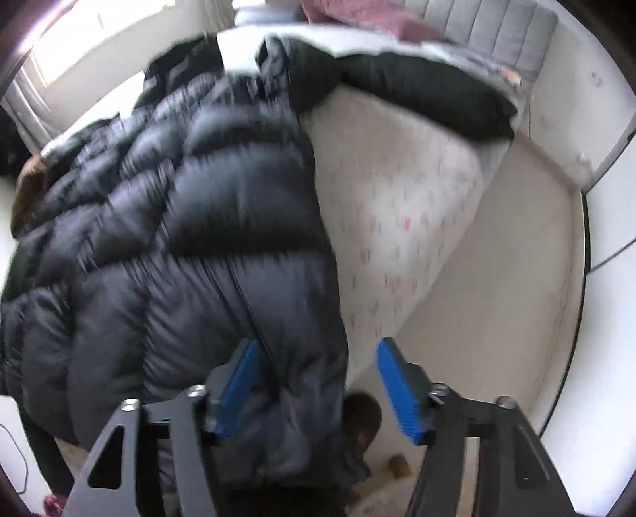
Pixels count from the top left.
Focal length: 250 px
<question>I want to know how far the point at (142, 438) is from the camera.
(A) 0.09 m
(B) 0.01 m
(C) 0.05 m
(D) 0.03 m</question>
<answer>(C)</answer>
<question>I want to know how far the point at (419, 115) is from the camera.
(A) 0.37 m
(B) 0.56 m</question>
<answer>(A)</answer>
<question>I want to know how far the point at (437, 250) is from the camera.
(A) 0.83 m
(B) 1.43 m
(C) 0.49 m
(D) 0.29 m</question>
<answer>(D)</answer>
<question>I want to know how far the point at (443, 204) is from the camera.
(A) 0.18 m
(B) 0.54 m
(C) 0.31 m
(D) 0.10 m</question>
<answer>(C)</answer>
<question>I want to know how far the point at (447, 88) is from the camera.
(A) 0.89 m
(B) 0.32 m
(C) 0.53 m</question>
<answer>(B)</answer>
